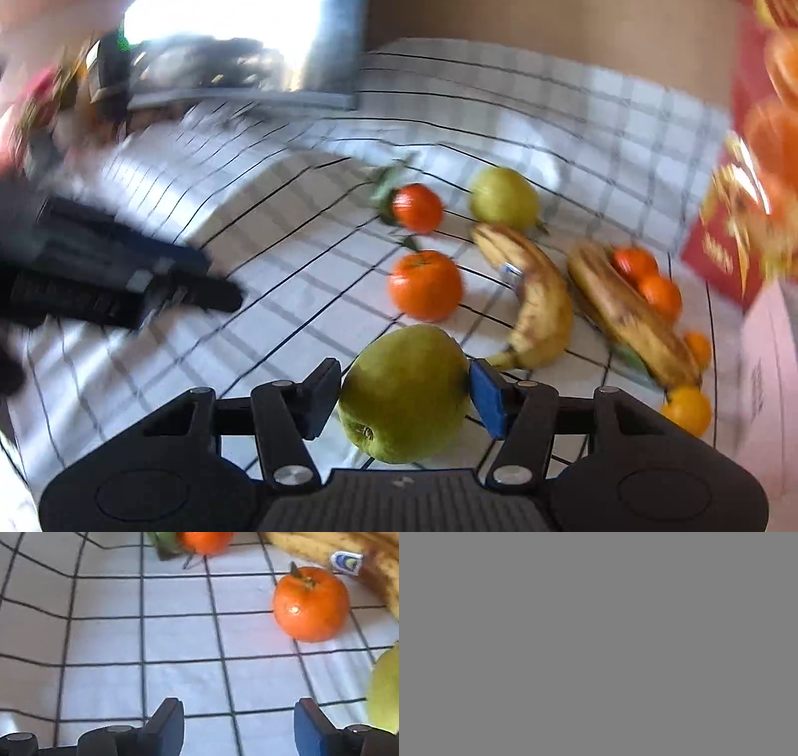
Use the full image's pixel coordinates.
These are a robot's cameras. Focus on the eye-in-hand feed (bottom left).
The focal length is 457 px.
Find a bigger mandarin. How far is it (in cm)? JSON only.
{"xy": [309, 603], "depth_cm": 26.4}
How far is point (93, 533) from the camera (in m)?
0.338
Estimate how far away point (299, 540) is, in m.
0.339
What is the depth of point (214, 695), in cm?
24.8
